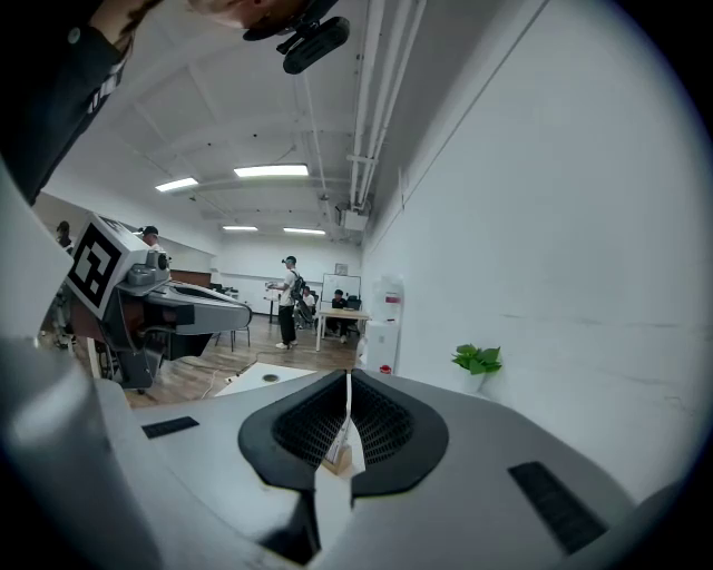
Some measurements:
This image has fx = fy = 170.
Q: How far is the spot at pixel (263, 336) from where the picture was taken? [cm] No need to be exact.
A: I'd say 312 cm.
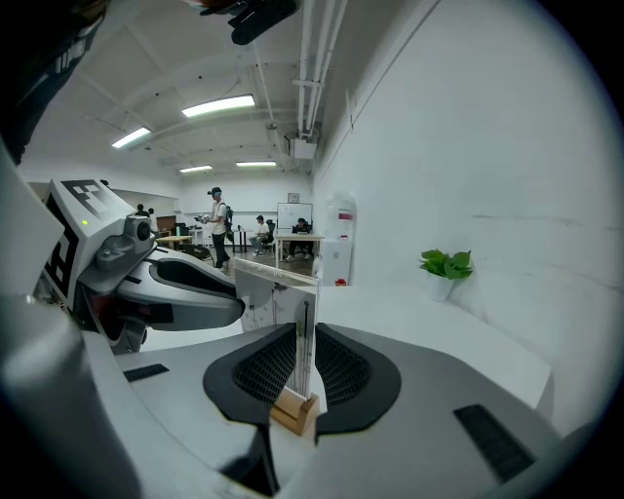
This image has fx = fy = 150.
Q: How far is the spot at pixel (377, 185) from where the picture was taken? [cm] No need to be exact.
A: I'd say 90 cm.
